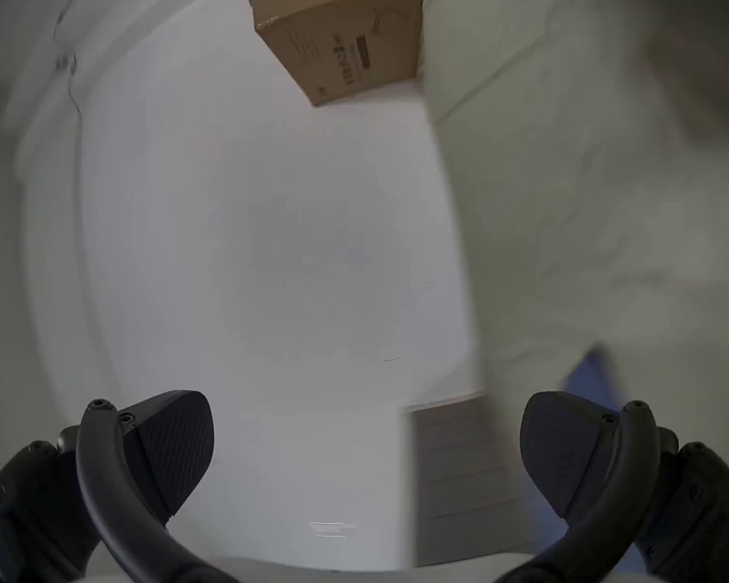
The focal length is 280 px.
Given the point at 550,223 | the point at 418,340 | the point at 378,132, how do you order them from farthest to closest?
1. the point at 418,340
2. the point at 378,132
3. the point at 550,223

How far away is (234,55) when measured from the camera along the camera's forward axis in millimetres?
1053

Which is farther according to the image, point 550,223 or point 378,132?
point 378,132

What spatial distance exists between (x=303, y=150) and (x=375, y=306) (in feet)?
2.57

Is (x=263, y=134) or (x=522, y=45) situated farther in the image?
(x=263, y=134)

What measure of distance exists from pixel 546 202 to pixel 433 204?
786mm

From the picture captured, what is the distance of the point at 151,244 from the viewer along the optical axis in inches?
52.94

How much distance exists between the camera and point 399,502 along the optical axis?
143.6 cm

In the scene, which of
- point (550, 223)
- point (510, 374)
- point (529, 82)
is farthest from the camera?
point (510, 374)

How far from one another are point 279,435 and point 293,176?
4.617ft

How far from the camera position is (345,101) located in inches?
41.65

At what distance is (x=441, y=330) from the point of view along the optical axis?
3.996ft

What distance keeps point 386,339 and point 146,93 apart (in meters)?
2.23

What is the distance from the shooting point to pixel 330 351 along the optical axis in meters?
1.30

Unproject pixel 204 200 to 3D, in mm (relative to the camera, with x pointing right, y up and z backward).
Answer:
(-842, 458, -1241)

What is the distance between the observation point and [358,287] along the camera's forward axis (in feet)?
4.02

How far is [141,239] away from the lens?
4.439 feet

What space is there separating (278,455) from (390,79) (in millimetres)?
2121

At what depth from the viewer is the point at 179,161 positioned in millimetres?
1220

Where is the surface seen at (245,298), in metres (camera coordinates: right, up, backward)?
(-0.595, -0.042, -1.306)

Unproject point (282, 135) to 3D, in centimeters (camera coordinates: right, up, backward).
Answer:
(-38.9, 72.6, -112.7)

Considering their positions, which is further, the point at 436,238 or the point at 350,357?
the point at 350,357

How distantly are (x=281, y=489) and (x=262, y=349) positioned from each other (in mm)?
1067
